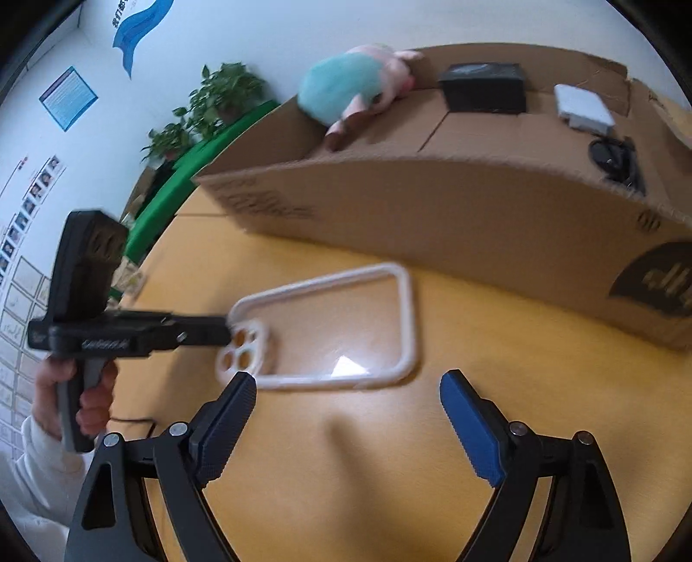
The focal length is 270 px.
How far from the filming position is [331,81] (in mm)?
222

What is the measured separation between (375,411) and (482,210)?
110 millimetres

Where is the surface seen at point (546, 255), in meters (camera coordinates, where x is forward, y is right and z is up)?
(0.090, 0.086, 0.019)

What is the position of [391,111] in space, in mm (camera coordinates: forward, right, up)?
(299, 62, 262)

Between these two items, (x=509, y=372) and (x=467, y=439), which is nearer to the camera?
(x=467, y=439)

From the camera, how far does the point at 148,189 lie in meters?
1.06

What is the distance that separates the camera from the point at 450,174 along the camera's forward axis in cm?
8.4

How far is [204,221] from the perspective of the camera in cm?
38.6

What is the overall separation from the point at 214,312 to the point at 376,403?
18.4cm

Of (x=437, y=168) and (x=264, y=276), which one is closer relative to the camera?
(x=437, y=168)

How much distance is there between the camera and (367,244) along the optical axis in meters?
0.17

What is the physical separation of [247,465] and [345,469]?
0.238ft

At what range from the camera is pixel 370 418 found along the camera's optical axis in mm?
132

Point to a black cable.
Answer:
(613, 159)

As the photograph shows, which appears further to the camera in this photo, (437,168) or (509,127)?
(509,127)

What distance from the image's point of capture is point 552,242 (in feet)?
0.27

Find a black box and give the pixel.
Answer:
[484,87]

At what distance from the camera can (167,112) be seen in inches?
51.06

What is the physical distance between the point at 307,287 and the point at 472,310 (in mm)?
116
